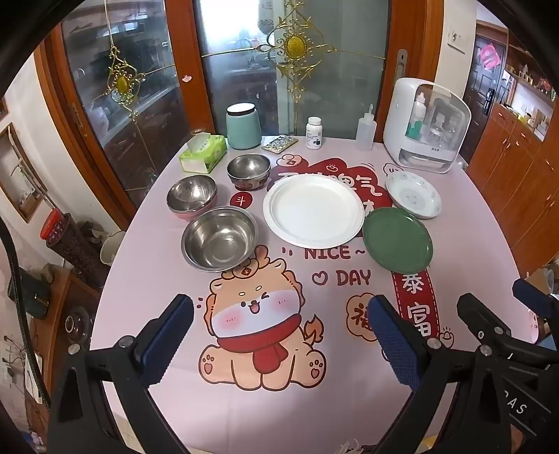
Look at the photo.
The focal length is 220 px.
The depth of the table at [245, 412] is 10 inches.
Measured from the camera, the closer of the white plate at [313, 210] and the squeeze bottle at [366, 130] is the white plate.
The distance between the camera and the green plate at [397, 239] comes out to 17 inches.
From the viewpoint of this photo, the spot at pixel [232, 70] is 21 inches away.
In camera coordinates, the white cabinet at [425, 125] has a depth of 19 inches.
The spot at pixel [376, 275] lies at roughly 15 inches from the camera.
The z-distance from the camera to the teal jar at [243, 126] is 23 inches.
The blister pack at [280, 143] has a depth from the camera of 26 inches.
